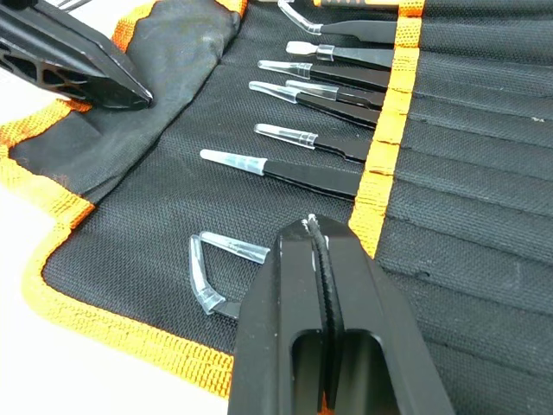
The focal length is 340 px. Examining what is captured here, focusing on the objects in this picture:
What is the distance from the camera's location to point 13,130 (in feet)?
0.472

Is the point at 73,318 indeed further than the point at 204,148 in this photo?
No

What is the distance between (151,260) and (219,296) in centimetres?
2.6

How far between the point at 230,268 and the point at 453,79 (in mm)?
118

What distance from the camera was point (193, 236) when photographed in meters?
0.114

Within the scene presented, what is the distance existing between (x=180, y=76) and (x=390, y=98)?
0.317 feet

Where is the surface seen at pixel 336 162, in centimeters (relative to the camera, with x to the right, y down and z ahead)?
(2.2, -1.5, 12.4)

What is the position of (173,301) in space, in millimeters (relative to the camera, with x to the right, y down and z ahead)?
(-30, 28, 100)

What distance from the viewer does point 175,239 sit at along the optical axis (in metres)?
0.113

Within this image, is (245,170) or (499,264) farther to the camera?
(245,170)

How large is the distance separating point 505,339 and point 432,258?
2.6 cm

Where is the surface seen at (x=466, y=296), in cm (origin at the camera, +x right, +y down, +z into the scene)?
(5.2, 2.5, 9.1)

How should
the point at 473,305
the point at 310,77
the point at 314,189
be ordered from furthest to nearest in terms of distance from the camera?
the point at 310,77
the point at 314,189
the point at 473,305

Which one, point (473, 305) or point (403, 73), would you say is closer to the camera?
point (473, 305)

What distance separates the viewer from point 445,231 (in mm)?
101

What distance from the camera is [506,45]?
0.141 meters

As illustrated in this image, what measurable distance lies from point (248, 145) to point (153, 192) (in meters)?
0.040

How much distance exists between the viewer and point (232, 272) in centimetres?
10.4

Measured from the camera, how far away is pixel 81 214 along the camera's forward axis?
0.122 meters

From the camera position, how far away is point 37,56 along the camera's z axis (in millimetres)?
131

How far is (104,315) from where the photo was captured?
0.327 feet

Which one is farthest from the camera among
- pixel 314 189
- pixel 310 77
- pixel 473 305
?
pixel 310 77

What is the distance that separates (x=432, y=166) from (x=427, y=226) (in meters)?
0.024
